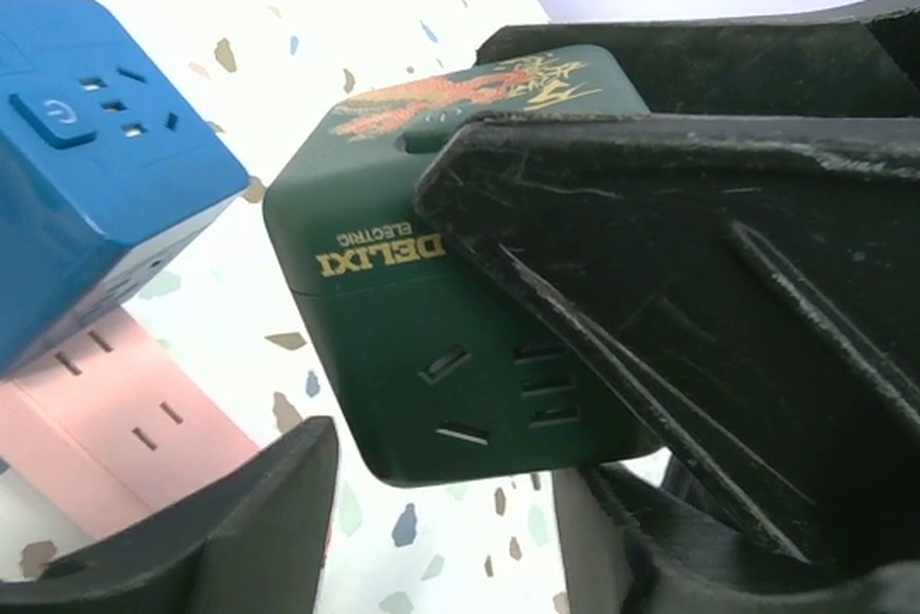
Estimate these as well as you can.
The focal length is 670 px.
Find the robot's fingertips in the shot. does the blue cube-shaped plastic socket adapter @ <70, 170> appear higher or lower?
Higher
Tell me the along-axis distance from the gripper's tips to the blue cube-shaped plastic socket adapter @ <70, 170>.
3 cm
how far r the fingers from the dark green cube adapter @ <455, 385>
5 cm
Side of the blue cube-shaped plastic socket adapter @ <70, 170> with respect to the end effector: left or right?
Left
